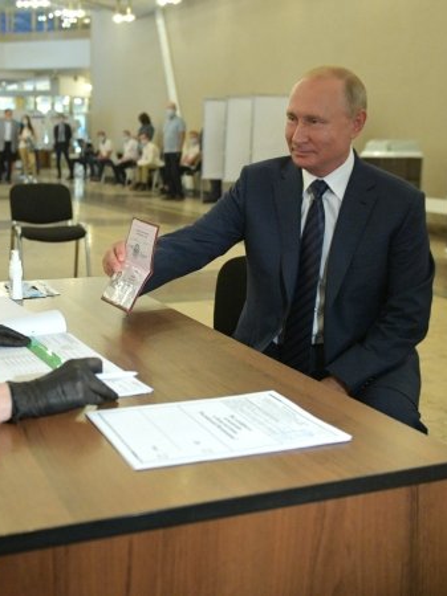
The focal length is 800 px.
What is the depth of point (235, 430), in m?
1.20
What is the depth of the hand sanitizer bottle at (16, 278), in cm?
222.1
